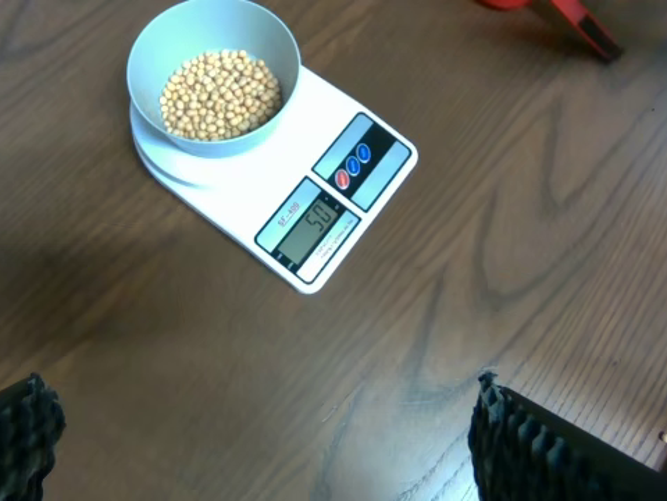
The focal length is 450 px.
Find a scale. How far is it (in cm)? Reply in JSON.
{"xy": [295, 195], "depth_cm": 34.8}
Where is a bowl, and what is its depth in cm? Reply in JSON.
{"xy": [199, 27], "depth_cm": 33.8}
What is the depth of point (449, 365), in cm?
33.3
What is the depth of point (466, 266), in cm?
35.3
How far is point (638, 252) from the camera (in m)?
0.35
